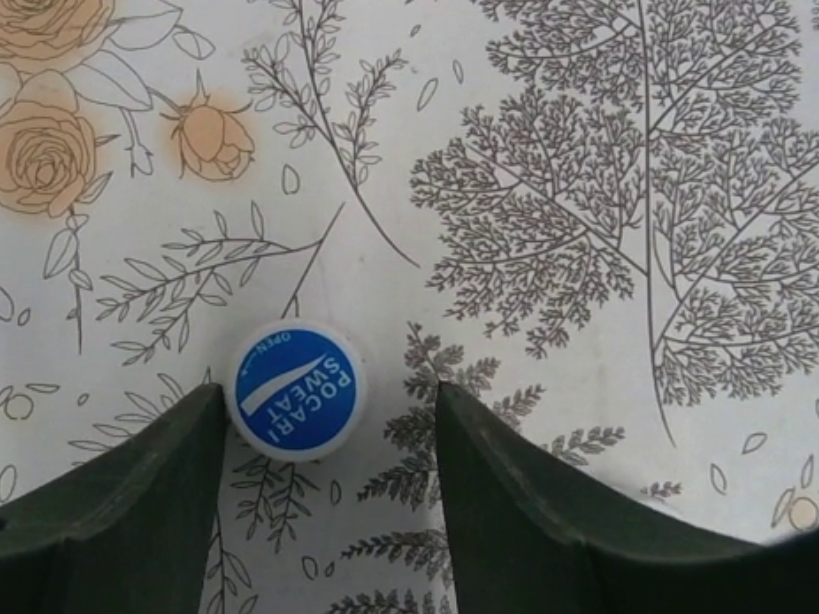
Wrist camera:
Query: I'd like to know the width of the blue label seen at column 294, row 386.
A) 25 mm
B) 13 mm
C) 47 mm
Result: A) 25 mm
